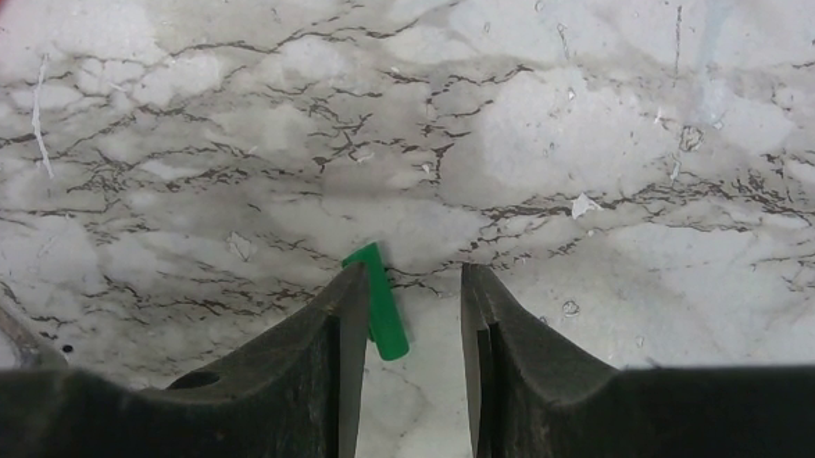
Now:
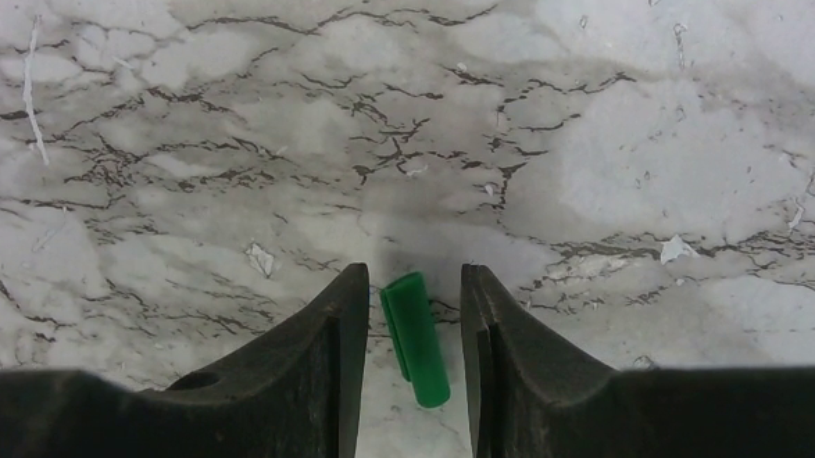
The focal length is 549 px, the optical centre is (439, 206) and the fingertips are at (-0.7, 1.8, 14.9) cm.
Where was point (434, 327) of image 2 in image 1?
[391, 291]
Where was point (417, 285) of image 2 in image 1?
[373, 255]
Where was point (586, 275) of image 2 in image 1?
[513, 234]
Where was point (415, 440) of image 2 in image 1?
[383, 398]
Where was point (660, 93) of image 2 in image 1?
[553, 79]
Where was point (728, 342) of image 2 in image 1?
[637, 281]
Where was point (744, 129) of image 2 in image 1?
[623, 102]
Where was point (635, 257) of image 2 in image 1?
[551, 215]
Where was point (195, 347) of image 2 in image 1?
[184, 331]
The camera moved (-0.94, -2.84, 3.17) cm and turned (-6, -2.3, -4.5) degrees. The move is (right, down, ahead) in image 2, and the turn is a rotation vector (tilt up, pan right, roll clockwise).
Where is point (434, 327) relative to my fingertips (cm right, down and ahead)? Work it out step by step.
Match in image 1: (391, 291)
Lens distortion: small
Without the rotation = (391, 291) rotated by (6, 2.3, 4.5) degrees = (409, 230)
Shift in y = 230 - 327 = -97 px
Pixels from centre = 230 - 206 = 24 px
Depth = (focal length × move down - pixels from centre × move ahead) / shift = (549 × (-2.84) - 24 × 3.17) / (-97) = (-1559.16 - 76.08) / (-97) = -1635.24 / (-97) = 16.9 cm
Right of the camera = (x - centre x) × depth / focal length = (434 - 439) × 16.9 / 549 = -0.2 cm
Down from the camera = (y - centre y) × depth / focal length = (327 - 206) × 16.9 / 549 = 3.7 cm
Offset = (right, down, depth) - fingertips = (-0.2, 3.7, 16.9) - (-0.7, 1.8, 14.9) = (0.5, 1.9, 2.0) cm
Would the fingertips close on that exact spot? no
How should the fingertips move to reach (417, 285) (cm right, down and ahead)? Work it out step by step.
Match in image 1: (373, 255)
Lens distortion: small
Without the rotation = (373, 255) rotated by (6, 2.3, 4.5) degrees = (394, 193)
Shift in y = 193 - 285 = -92 px
Pixels from centre = 193 - 206 = -13 px
Depth = (focal length × move down - pixels from centre × move ahead) / shift = (549 × (-2.84) - (-13) × 3.17) / (-92) = (-1559.16 - (-41.21)) / (-92) = -1517.95 / (-92) = 16.5 cm
Right of the camera = (x - centre x) × depth / focal length = (417 - 439) × 16.5 / 549 = -0.7 cm
Down from the camera = (y - centre y) × depth / focal length = (285 - 206) × 16.5 / 549 = 2.4 cm
Offset = (right, down, depth) - fingertips = (-0.7, 2.4, 16.5) - (-0.7, 1.8, 14.9) = (0.0, 0.6, 1.6) cm
Would the fingertips close on that exact spot? maybe
